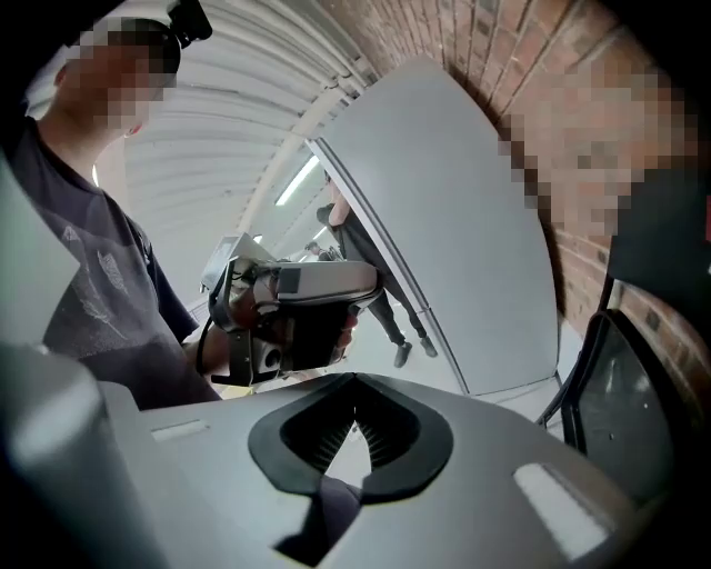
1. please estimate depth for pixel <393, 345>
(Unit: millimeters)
approx. 1735 mm
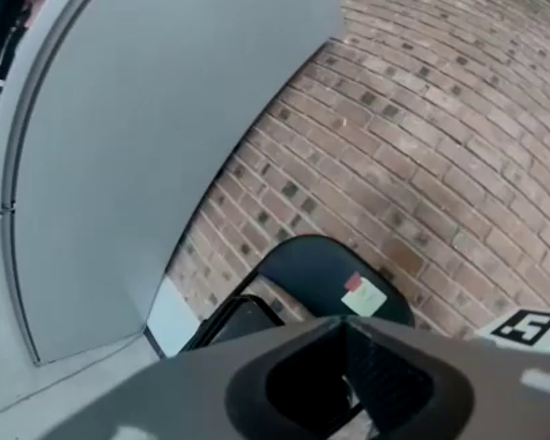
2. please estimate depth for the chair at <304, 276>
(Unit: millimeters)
approx. 504 mm
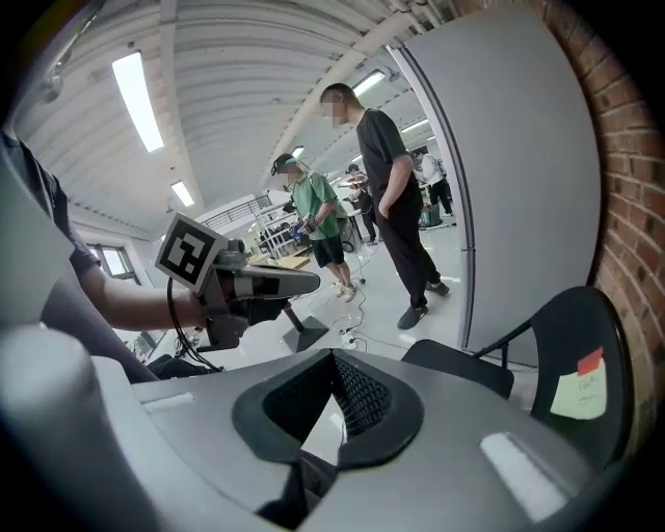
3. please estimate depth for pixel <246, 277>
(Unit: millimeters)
approx. 163 mm
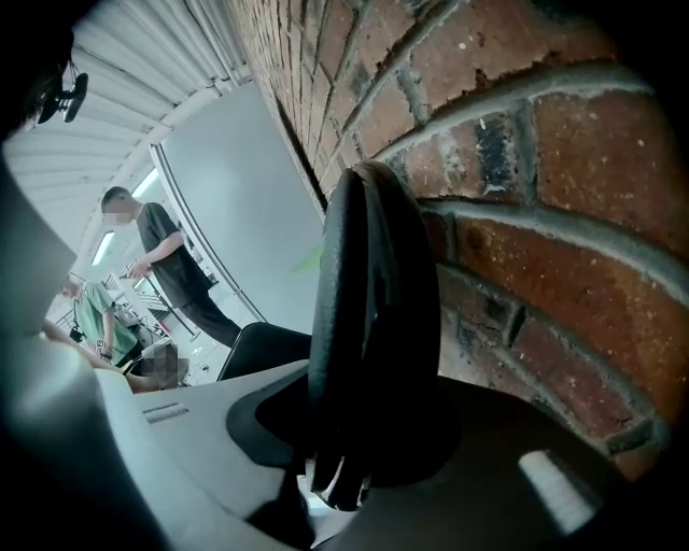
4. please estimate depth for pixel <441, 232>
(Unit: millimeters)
approx. 126 mm
